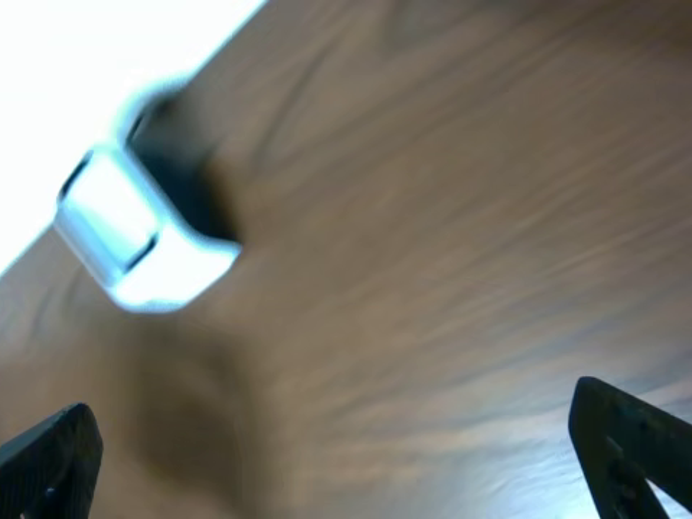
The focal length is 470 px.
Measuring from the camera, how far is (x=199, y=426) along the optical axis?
413 mm

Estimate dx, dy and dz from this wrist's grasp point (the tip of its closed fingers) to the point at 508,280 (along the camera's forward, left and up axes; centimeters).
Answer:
(17.9, -9.8, 2.2)

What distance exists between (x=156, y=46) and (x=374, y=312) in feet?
0.83

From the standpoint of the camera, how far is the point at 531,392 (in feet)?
0.89

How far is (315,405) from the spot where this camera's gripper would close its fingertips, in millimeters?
264

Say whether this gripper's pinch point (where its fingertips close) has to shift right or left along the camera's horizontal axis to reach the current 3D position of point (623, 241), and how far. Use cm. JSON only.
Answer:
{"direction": "right", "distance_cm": 14.6}

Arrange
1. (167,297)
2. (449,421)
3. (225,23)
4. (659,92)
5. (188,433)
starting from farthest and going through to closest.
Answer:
(188,433) > (167,297) > (225,23) > (449,421) > (659,92)

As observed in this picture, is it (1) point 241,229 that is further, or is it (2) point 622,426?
(1) point 241,229

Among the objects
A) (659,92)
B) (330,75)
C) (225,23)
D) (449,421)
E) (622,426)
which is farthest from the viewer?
(225,23)

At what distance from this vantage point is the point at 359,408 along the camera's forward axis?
0.33 m

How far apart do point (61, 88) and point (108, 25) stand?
69mm

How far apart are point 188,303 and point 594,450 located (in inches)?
14.67

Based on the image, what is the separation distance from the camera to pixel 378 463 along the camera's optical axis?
323mm

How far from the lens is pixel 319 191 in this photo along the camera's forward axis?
1.101ft

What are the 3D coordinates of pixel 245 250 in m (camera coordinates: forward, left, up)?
(0.373, 0.081, 0.007)

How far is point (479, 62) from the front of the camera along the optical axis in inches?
10.88

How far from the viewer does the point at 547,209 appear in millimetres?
262

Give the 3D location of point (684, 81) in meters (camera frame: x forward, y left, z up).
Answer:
(0.229, -0.160, 0.085)

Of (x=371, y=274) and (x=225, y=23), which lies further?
(x=225, y=23)

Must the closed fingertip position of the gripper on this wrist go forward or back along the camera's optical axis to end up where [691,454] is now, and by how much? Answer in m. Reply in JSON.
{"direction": "back", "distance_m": 0.029}

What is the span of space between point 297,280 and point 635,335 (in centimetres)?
21.2

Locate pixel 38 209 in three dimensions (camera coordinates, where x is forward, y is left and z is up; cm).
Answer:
(47.4, 32.6, 5.3)

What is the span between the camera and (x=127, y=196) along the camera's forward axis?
0.32 m

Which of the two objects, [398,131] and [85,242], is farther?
[85,242]

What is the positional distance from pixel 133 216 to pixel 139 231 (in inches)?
0.44

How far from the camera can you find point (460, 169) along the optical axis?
28.4cm

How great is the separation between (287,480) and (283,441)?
1.21 inches
